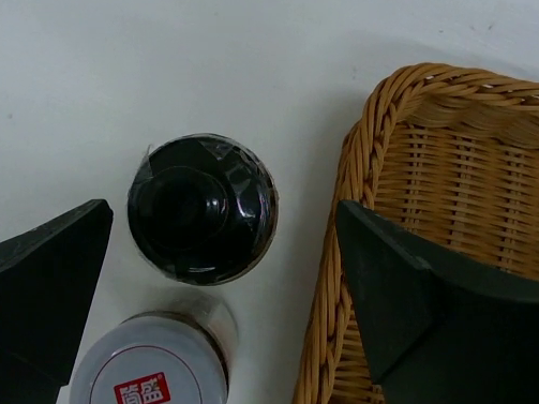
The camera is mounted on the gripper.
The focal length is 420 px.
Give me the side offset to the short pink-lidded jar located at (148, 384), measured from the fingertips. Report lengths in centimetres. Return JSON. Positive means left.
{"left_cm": 2.9}
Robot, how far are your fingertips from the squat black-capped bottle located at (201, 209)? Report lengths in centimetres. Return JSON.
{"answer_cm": 1.9}
